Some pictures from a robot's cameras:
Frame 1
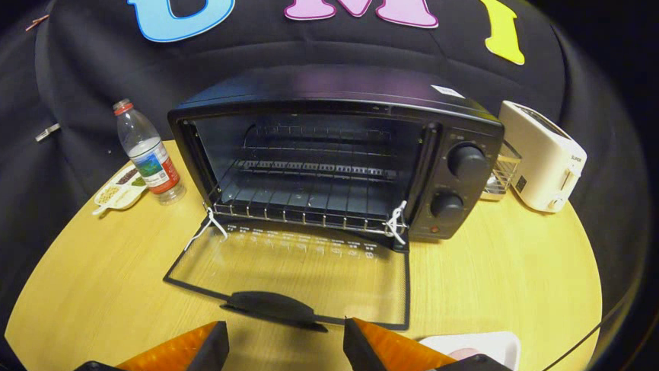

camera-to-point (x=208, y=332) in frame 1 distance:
0.101 m.
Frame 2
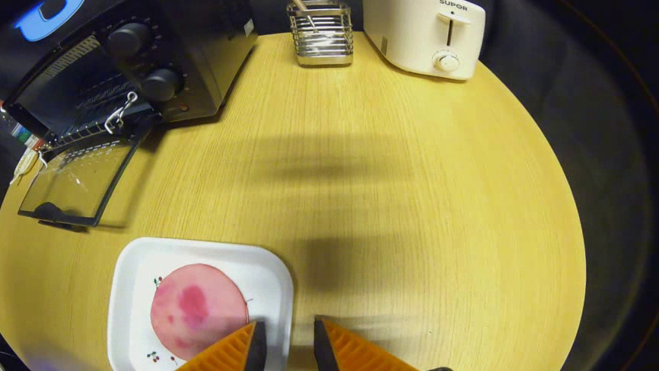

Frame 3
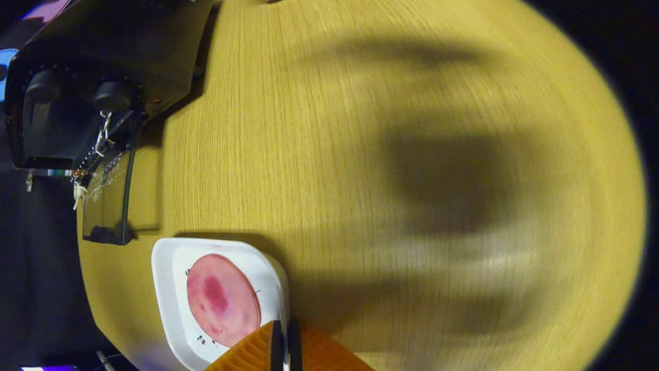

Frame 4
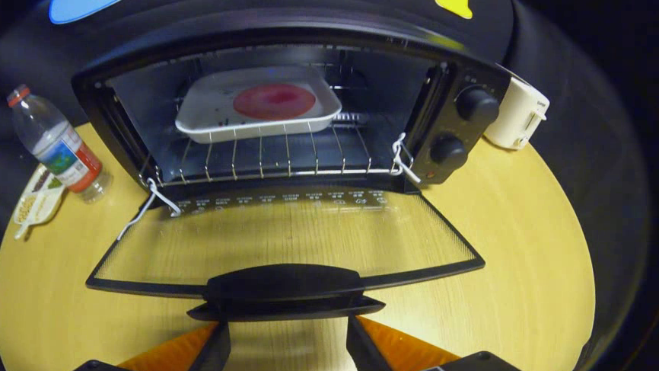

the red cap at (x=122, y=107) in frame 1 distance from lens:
0.247 m.
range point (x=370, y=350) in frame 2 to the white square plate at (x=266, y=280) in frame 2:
0.091 m.
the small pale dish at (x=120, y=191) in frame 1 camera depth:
0.377 m.
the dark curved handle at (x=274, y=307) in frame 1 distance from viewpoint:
0.229 m.
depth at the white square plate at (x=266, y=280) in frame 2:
0.153 m.
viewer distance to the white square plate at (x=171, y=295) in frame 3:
0.170 m.
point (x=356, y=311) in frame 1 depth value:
0.232 m.
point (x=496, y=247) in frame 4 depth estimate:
0.235 m.
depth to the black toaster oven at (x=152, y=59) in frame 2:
0.136 m.
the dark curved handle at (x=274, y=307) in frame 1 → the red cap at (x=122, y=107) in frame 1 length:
0.383 m.
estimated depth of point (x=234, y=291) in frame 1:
0.247 m.
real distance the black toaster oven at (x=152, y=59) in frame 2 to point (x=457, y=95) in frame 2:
0.318 m.
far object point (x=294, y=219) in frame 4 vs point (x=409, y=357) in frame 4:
Point (x=294, y=219) in frame 4.
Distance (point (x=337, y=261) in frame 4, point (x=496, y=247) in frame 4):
0.203 m.
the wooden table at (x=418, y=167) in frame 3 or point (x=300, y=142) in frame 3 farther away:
Point (x=300, y=142) in frame 3.
